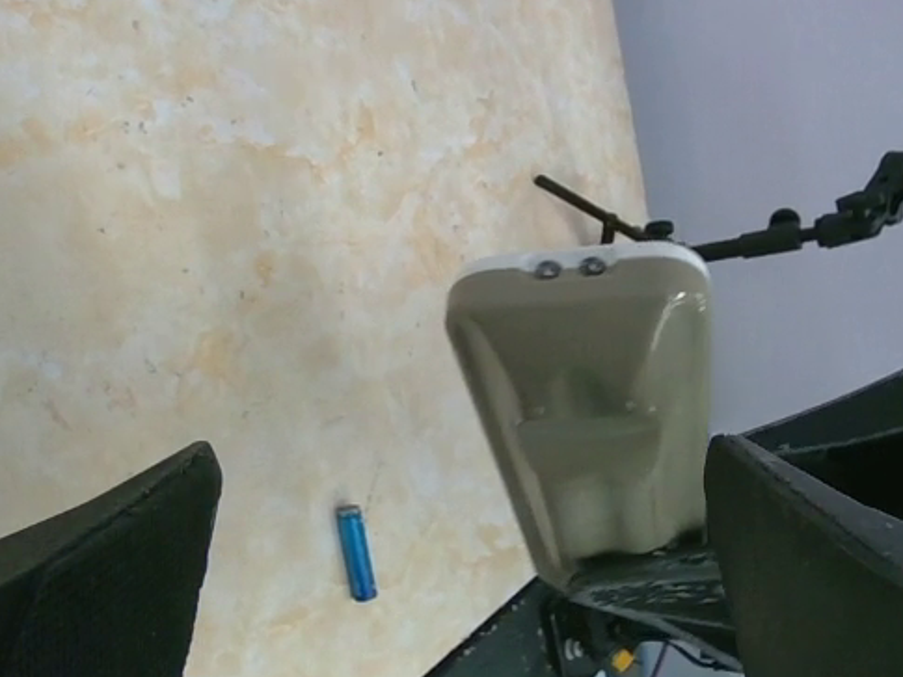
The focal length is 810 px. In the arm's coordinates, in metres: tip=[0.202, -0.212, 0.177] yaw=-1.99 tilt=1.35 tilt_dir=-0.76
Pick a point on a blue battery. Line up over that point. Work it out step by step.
Blue battery: at (352, 527)
Spot straight below the gripper: (0, 506)
Error right in the picture ≈ 0.152 m
Error up in the picture ≈ 0.004 m
Picture right, in the arm's axes = (cos(yaw), sin(yaw)) = (cos(-1.99), sin(-1.99)) = (-0.407, -0.913)
Picture up, in the arm's axes = (-sin(yaw), cos(yaw)) = (0.913, -0.407)
Move = error right * picture right + error up * picture up = 0.152 * (-0.407, -0.913) + 0.004 * (0.913, -0.407) = (-0.058, -0.140) m
Goal = tip + move = (0.202, -0.212) + (-0.058, -0.140) = (0.144, -0.352) m
Length of the move = sqrt((-0.058)^2 + (-0.140)^2) = 0.152 m
Already lined up (within 0.02 m)? 0.152 >= 0.02, so no
